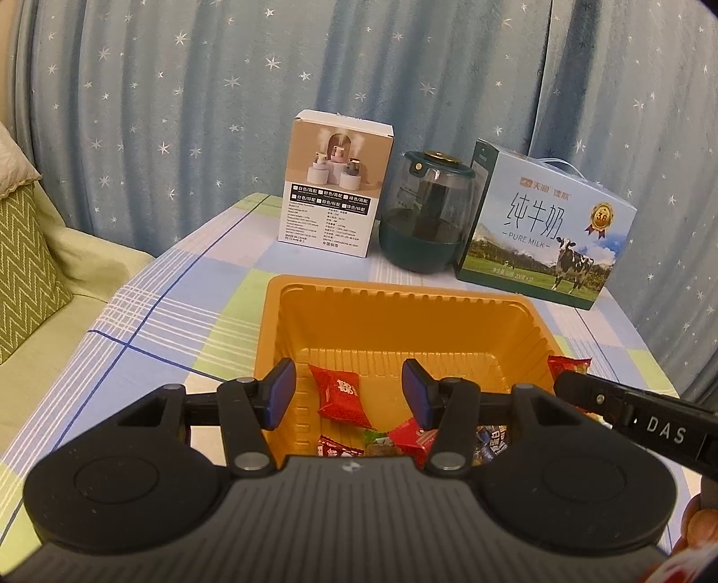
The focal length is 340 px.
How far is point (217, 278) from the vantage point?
38.7 centimetres

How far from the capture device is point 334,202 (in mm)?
455

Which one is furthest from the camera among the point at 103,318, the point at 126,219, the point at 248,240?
the point at 126,219

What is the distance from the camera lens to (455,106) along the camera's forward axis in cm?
57.0

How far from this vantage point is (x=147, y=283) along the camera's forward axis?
0.349 metres

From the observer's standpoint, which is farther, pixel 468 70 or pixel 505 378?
pixel 468 70

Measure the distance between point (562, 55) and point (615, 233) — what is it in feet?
1.113

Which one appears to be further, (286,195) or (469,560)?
(286,195)

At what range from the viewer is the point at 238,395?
0.297ft

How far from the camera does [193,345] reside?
29.5 cm

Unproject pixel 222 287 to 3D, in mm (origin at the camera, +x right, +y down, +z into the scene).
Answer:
(-150, 4, 375)

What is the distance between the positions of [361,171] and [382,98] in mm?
259

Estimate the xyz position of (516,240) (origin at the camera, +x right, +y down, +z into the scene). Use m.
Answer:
(0.244, -0.064, 0.448)

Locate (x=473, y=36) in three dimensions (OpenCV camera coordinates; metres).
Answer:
(0.235, -0.473, 0.479)

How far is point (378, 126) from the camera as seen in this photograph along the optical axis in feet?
1.424

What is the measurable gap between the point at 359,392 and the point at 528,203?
0.347m

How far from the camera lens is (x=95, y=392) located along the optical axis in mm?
221

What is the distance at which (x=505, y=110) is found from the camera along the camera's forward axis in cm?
47.9

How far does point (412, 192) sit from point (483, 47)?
1.126 feet

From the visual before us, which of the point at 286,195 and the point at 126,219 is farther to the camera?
the point at 126,219

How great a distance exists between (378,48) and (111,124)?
0.708 meters

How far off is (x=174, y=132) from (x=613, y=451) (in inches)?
32.66

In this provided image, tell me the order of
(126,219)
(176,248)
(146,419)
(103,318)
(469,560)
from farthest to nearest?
(126,219) > (176,248) > (103,318) > (146,419) > (469,560)
